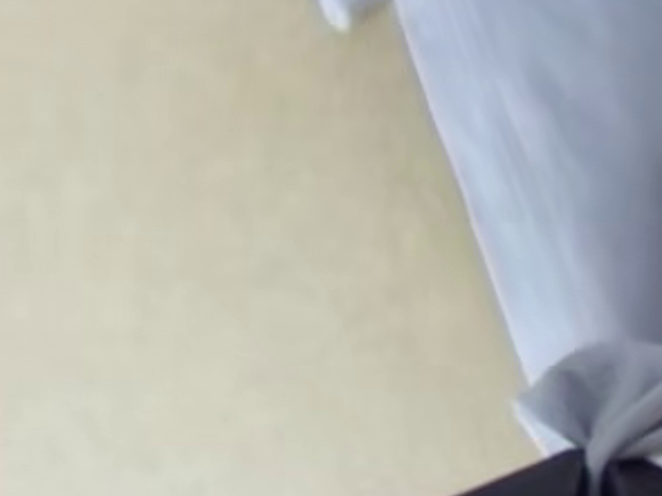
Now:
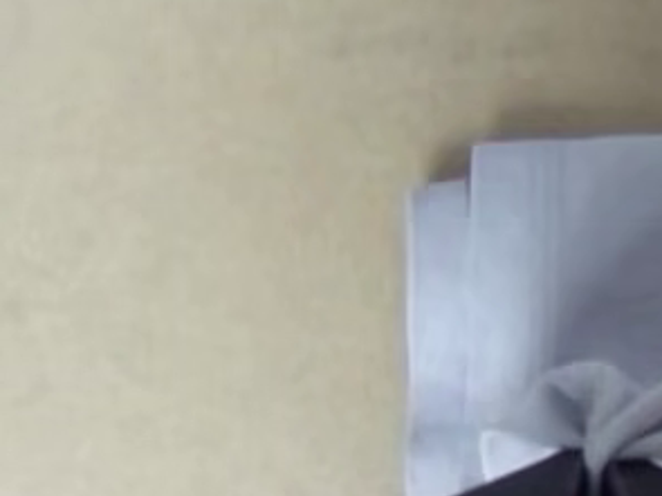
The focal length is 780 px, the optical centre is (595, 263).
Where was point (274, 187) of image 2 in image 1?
out of view
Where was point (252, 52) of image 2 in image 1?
out of view
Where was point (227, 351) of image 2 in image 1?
out of view
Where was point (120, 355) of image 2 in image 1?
out of view
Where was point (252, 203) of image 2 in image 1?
out of view
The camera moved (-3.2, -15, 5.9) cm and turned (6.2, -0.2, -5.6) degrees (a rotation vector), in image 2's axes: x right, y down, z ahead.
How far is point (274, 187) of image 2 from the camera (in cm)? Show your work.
In image 1: out of view, so can't triangulate
Estimated depth ≈ 16.9 cm
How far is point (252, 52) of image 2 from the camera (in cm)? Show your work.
In image 1: out of view, so can't triangulate
Estimated depth ≈ 17.4 cm
